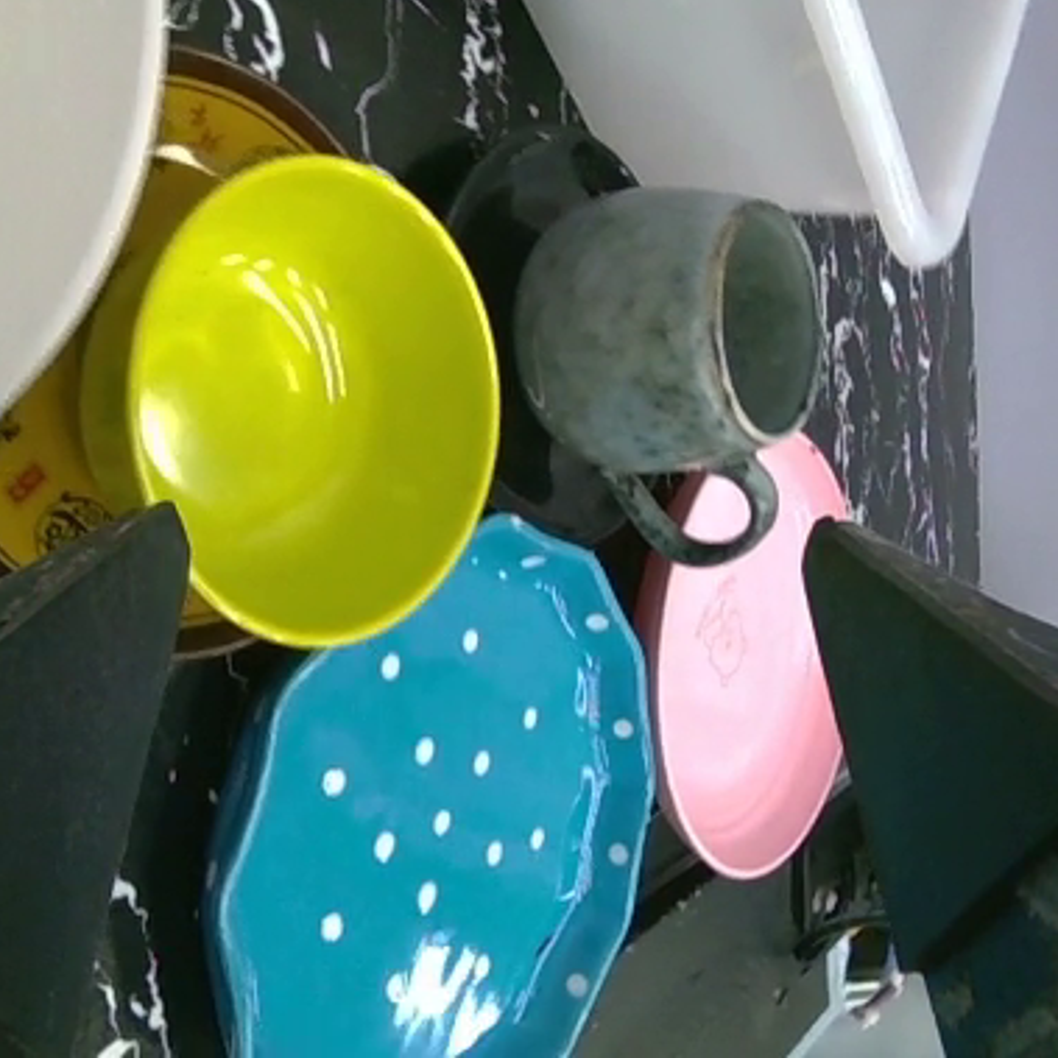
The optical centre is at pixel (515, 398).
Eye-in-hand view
x, y, z in cm of the grey mug relative to the camera (x right, y down, z forward)? (4.5, -2.8, 32.3)
